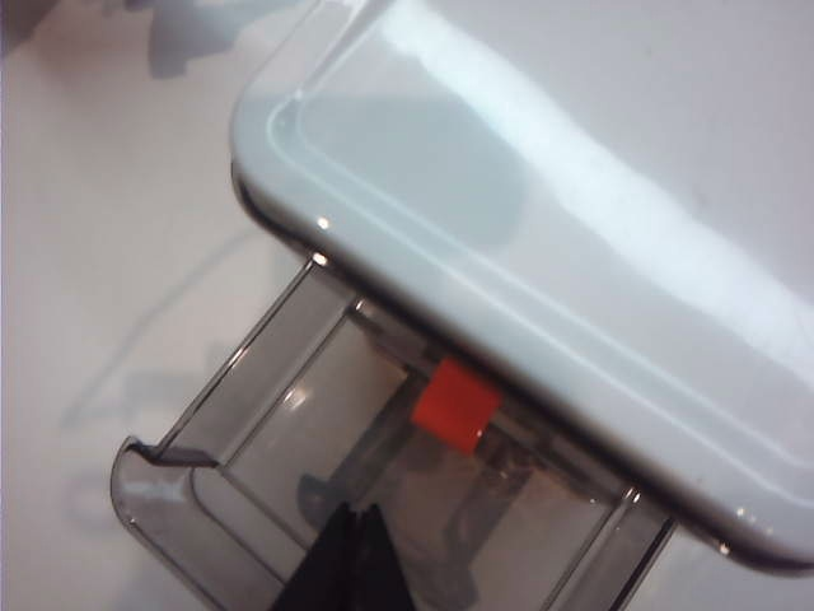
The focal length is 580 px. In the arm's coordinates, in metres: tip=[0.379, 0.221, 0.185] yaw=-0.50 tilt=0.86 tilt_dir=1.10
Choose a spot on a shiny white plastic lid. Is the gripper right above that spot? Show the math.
Shiny white plastic lid: pixel (572, 181)
Where the gripper would land: (408, 505)
Offset right in the picture ~ 0.039 m
Offset up in the picture ~ 0.064 m
Picture right, in the arm's axes = (cos(yaw), sin(yaw)) = (cos(-0.50), sin(-0.50)) = (0.878, -0.479)
Picture up, in the arm's axes = (-sin(yaw), cos(yaw)) = (0.479, 0.878)
Move = offset right * picture right + offset up * picture up = 0.039 * (0.878, -0.479) + 0.064 * (0.479, 0.878) = (0.065, 0.038) m
Target = tip + move = (0.379, 0.221) + (0.065, 0.038) = (0.444, 0.259) m
Distance to move = sqrt(0.065**2 + 0.038**2) = 0.075 m
Lined up (within 0.02 m)? 0.075 >= 0.02, so no
